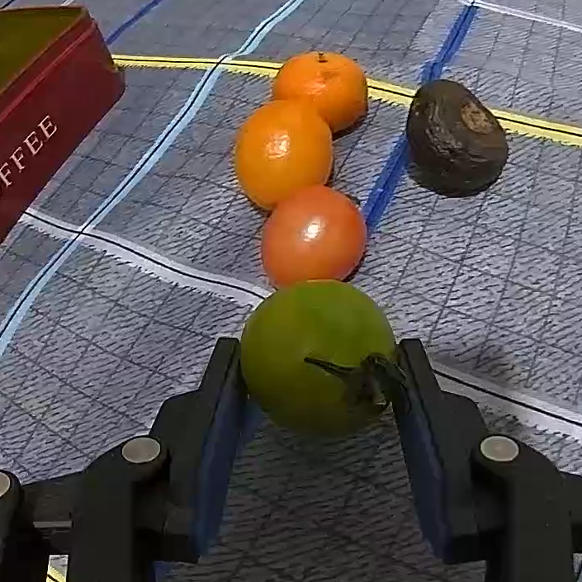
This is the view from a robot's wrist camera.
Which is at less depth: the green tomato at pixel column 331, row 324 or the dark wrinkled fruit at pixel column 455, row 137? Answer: The green tomato.
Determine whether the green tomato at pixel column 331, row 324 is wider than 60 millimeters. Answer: No.
